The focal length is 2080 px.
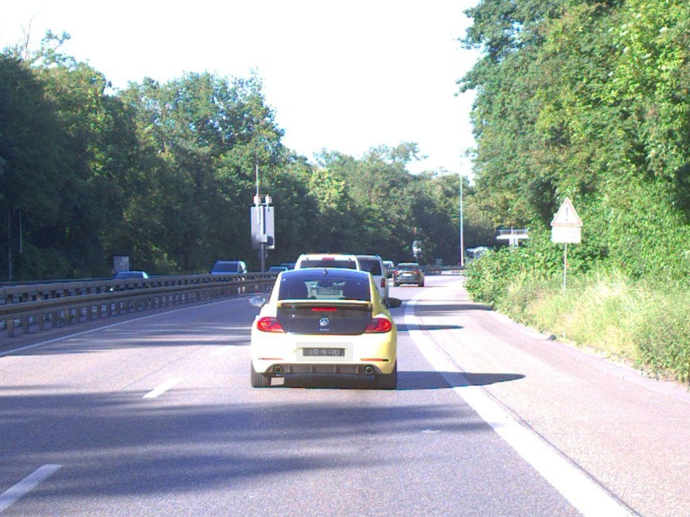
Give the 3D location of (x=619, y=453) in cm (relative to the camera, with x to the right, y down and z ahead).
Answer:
(223, 158, 1693)

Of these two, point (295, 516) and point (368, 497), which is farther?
point (368, 497)

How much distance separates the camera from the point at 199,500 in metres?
13.4

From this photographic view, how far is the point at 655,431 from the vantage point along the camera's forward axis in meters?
19.2

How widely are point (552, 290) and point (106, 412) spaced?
114 feet

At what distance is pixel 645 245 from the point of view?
6121 centimetres

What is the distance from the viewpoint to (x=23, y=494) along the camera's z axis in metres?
13.4

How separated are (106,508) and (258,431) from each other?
5848mm

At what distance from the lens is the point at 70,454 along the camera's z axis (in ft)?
54.0

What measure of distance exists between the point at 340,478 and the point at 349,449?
234 centimetres

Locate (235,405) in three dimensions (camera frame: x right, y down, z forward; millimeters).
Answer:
(-1150, 1536, 21855)

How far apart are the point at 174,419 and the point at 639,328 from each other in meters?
16.2

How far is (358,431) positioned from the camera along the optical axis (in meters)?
18.8

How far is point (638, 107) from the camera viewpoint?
4436 centimetres

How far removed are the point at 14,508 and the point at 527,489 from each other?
11.6 feet

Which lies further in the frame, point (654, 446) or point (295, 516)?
point (654, 446)

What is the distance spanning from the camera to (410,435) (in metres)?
18.5

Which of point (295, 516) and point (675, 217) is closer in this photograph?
point (295, 516)

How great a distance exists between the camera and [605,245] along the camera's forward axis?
217 ft

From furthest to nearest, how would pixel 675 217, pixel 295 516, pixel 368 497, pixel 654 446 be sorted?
pixel 675 217 → pixel 654 446 → pixel 368 497 → pixel 295 516

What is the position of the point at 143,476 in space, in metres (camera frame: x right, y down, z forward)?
(-1.42, 1.53, 14.65)

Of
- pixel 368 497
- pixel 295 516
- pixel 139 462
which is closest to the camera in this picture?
pixel 295 516

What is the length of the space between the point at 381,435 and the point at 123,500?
224 inches
